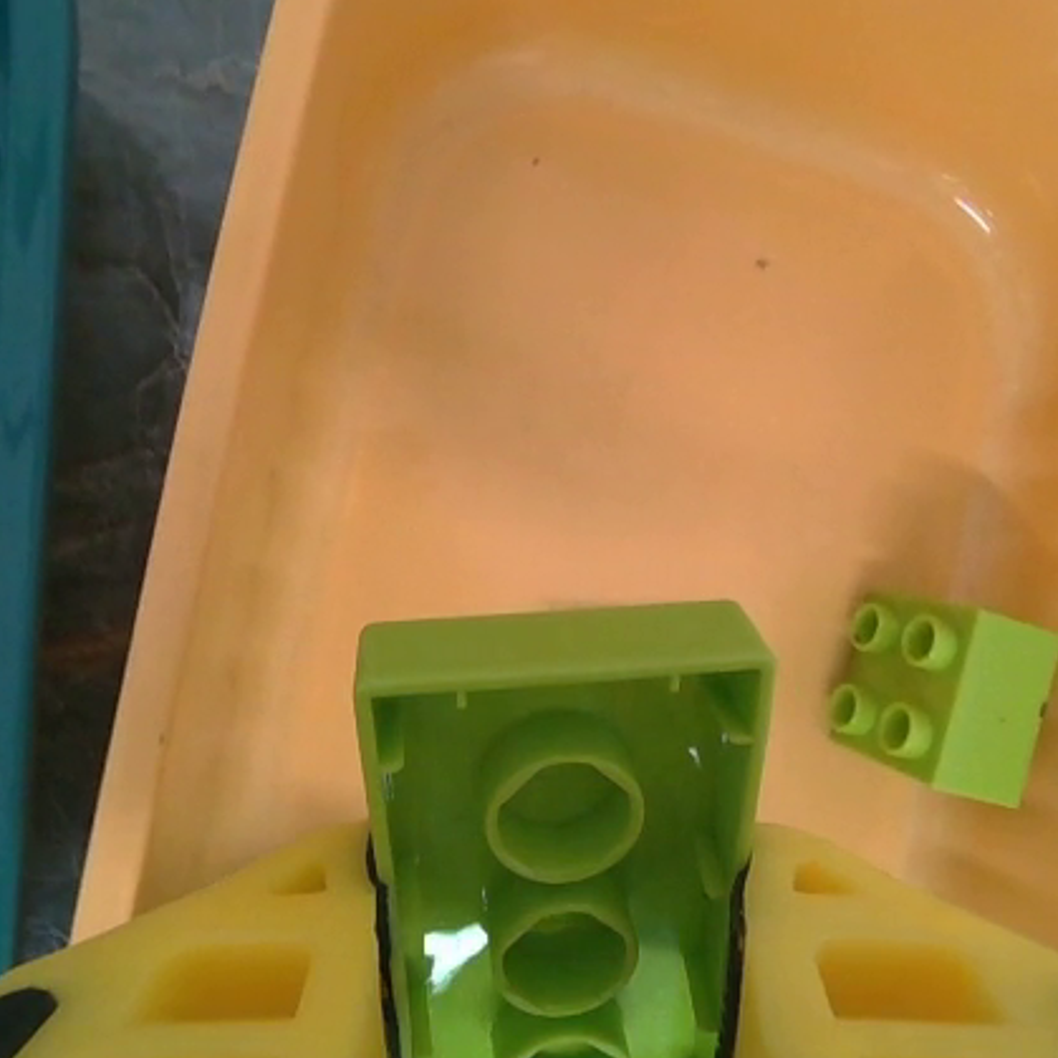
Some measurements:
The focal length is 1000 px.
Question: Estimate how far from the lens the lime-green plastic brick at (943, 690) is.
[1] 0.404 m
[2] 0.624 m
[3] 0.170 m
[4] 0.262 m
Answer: [3] 0.170 m

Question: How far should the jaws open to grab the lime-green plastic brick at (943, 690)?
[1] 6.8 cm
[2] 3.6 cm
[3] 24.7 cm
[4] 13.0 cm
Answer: [2] 3.6 cm

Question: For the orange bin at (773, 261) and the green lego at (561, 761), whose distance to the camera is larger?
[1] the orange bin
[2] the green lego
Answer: [1] the orange bin

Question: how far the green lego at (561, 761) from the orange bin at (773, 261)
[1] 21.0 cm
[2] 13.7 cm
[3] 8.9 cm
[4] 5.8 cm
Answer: [2] 13.7 cm

